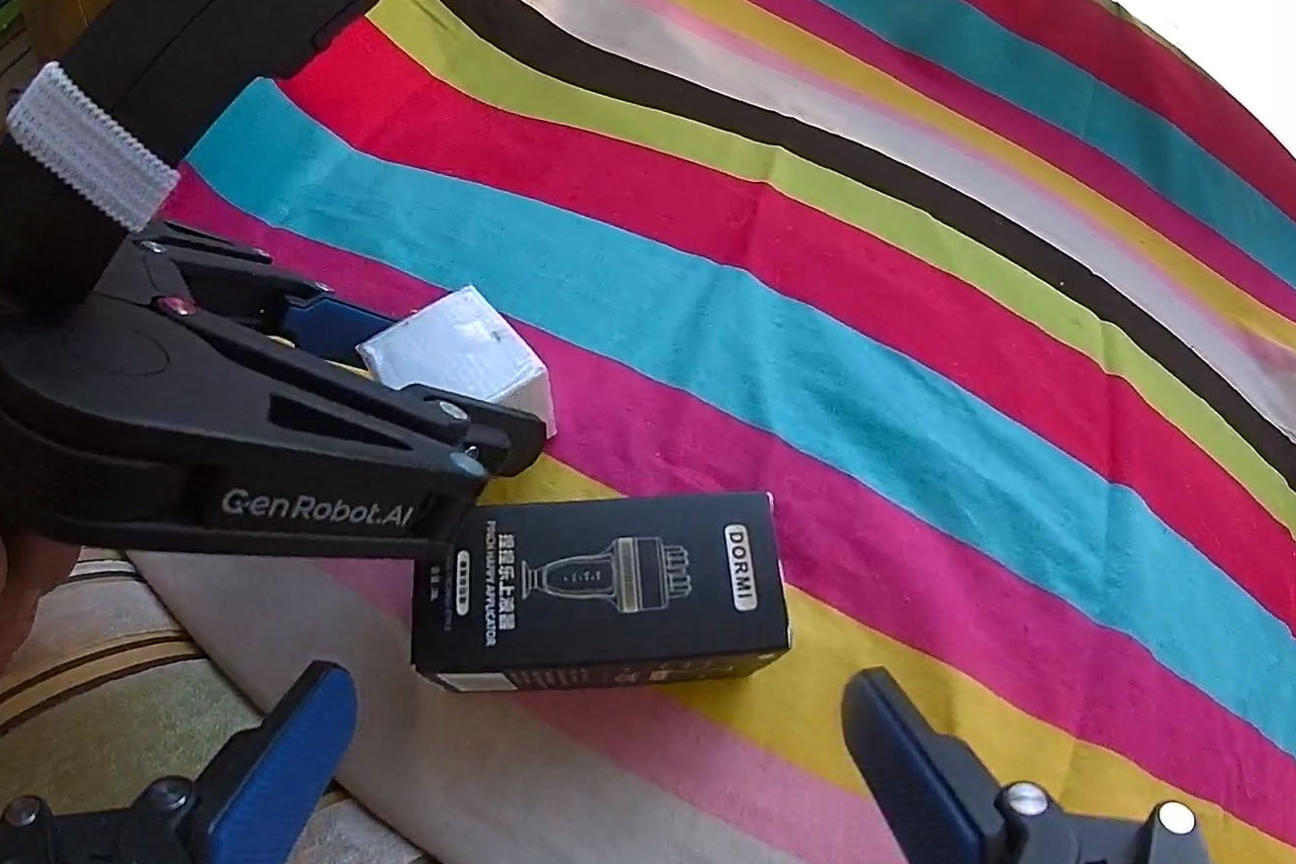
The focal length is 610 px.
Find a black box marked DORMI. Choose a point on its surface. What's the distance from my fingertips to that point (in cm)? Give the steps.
Where the fingertips would meet: at (606, 660), depth: about 12.9 cm
Black box marked DORMI: at (621, 588), depth: about 13.0 cm
Forward = object depth - fingertip depth = 13.0 - 12.9 = 0.1 cm
Right of the fingertips: about 0.3 cm
Down from the fingertips: about -1.6 cm
Straight-line distance = sqrt(forward^2 + right^2 + down^2) = sqrt(0.1^2 + 0.3^2 + (-1.6)^2) = 1.6 cm
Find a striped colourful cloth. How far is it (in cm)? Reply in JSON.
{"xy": [847, 213], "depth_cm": 24.8}
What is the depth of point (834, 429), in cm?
19.3
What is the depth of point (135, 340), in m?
0.06
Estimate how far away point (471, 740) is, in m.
0.15
